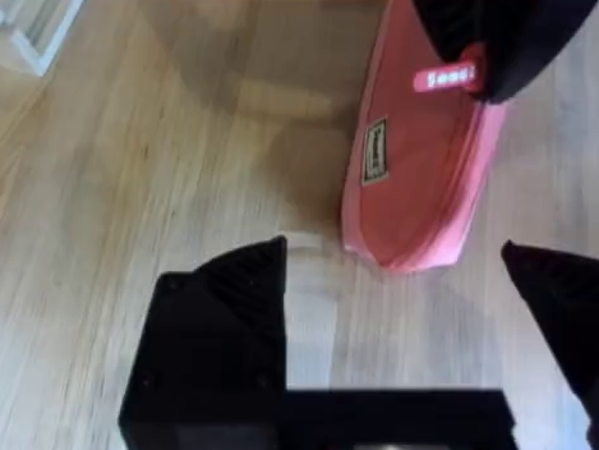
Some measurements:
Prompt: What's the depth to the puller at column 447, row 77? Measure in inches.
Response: 7.1 in

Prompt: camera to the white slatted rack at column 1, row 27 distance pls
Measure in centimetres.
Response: 30.0 cm

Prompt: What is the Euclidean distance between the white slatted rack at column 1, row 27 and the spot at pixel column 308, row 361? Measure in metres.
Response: 0.291 m

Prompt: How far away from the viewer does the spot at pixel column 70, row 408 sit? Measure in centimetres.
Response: 27.3 cm

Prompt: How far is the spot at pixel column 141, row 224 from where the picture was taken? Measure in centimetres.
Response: 30.8 cm

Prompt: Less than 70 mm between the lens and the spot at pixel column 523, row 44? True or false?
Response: false

